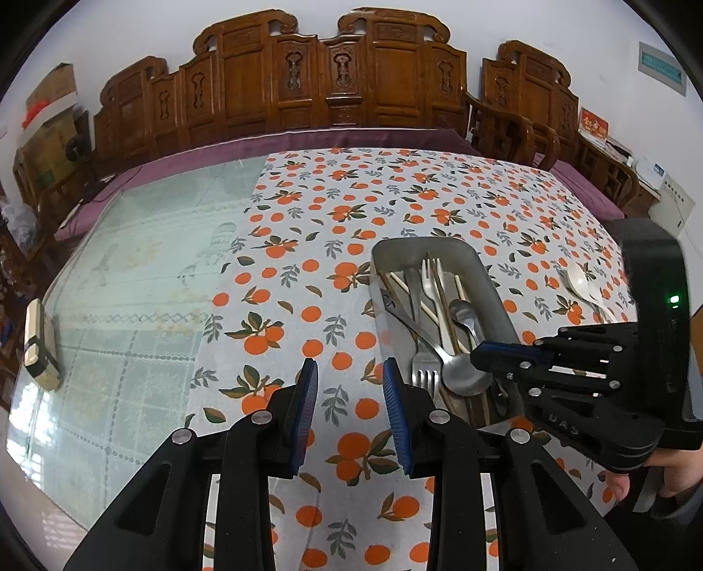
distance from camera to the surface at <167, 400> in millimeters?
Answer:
227
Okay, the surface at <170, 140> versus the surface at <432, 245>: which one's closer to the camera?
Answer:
surface at <432, 245>
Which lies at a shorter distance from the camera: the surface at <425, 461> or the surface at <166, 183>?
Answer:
surface at <425, 461>
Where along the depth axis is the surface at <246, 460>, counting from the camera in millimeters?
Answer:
61
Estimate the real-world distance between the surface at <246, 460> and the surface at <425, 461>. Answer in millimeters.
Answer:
51
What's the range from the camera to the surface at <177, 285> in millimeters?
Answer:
329
